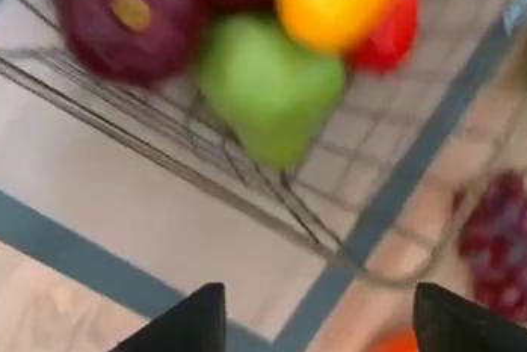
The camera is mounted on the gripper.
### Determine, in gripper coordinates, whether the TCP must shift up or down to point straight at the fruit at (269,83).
up

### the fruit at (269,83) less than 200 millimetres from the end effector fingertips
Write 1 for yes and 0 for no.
1

